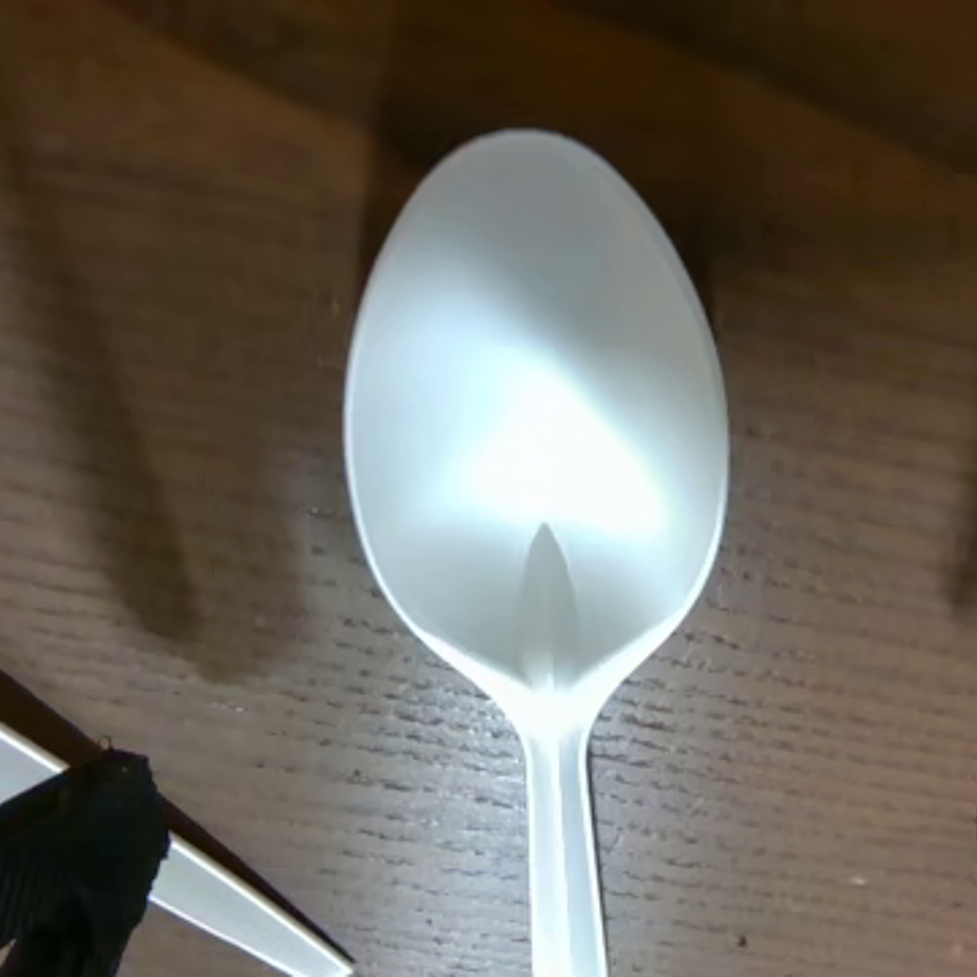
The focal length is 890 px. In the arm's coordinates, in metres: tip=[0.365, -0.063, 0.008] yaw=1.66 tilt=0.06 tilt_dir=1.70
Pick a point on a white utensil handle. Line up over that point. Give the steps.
White utensil handle: at (573, 924)
Going straight down, the gripper lands at: (547, 732)
Gap right in the image ≈ 0.005 m
Gap up in the image ≈ -0.044 m
Image right, in the arm's axes = (cos(yaw), sin(yaw)) = (cos(1.66), sin(1.66)) = (-0.089, 0.996)
Image up, in the arm's axes = (-sin(yaw), cos(yaw)) = (-0.996, -0.089)
Move = gap right * image right + gap up * image up = 0.005 * (-0.089, 0.996) + (-0.044) * (-0.996, -0.089) = (0.043, 0.009) m
Goal = tip + move = (0.365, -0.063) + (0.043, 0.009) = (0.408, -0.054) m
Distance to move = sqrt(0.043^2 + 0.009^2) = 0.044 m
Lined up before the move (within 0.02 m)? 0.044 >= 0.02, so no
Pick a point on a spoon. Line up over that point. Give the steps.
Spoon: at (533, 405)
Going straight down, the gripper lands at: (547, 732)
Gap right in the image ≈ -0.002 m
Gap up in the image ≈ 0.043 m
Image right, in the arm's axes = (cos(yaw), sin(yaw)) = (cos(1.66), sin(1.66)) = (-0.089, 0.996)
Image up, in the arm's axes = (-sin(yaw), cos(yaw)) = (-0.996, -0.089)
Move = gap right * image right + gap up * image up = -0.002 * (-0.089, 0.996) + 0.043 * (-0.996, -0.089) = (-0.043, -0.006) m
Goal = tip + move = (0.365, -0.063) + (-0.043, -0.006) = (0.322, -0.069) m
Distance to move = sqrt((-0.043)^2 + (-0.006)^2) = 0.043 m
Lined up before the move (within 0.02 m)? 0.043 >= 0.02, so no
